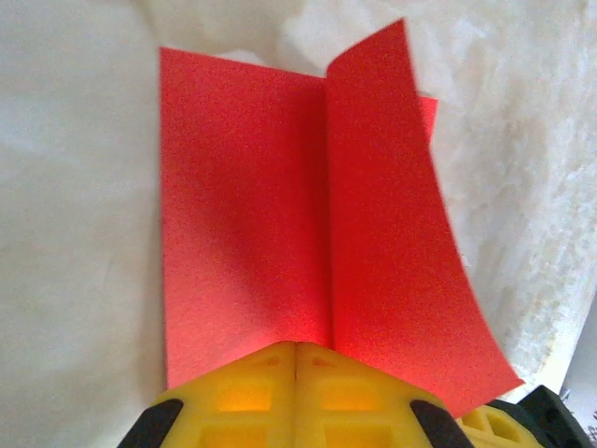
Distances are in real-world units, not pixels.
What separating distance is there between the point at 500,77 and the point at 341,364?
14.6 cm

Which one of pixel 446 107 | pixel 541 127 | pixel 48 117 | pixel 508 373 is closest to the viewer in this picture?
pixel 48 117

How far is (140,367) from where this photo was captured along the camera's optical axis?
0.083m

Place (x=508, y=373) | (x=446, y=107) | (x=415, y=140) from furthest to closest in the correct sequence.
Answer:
(x=446, y=107) → (x=508, y=373) → (x=415, y=140)

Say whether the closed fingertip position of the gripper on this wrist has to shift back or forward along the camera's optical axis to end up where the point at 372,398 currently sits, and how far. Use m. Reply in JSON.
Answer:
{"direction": "back", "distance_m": 0.024}

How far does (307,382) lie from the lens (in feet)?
0.231

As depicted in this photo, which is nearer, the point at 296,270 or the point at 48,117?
the point at 48,117

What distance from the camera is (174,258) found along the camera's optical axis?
81 millimetres

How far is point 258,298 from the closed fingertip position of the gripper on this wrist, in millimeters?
19

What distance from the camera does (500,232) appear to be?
20.4 cm

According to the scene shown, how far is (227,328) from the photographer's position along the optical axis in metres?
0.095

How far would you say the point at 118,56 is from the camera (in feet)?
0.211

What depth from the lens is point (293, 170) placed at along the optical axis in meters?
0.095

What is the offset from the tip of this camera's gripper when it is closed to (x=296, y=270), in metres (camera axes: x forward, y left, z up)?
(0.011, 0.000, 0.022)

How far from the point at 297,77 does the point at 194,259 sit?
0.165 ft

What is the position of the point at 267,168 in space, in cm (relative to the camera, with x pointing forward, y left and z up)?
(9.0, 0.6, 1.4)

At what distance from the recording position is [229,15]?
7.5cm

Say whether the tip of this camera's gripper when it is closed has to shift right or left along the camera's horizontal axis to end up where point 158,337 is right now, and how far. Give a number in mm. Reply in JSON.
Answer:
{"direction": "left", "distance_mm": 32}

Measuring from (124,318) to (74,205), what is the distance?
0.026m

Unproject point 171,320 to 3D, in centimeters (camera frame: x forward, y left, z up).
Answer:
(8.5, 2.8, -2.2)

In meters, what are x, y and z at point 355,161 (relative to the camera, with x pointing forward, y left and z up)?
(0.090, -0.016, 0.016)

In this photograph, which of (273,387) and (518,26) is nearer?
(273,387)

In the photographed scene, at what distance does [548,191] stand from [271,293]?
228 mm

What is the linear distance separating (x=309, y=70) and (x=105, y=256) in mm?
64

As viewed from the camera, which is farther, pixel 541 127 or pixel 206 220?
pixel 541 127

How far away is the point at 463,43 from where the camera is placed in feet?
0.433
